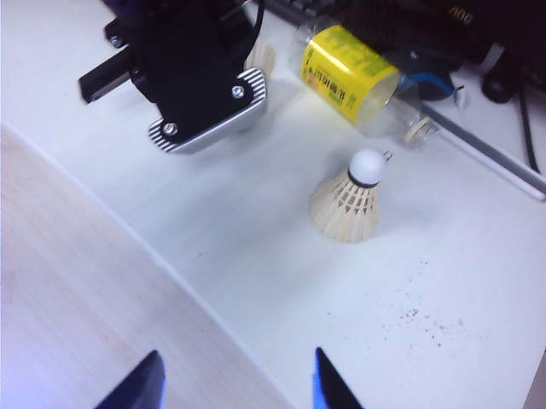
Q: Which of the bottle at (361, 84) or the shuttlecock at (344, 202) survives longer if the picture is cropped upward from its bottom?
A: the bottle
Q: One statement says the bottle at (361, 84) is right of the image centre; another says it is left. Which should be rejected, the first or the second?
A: the second
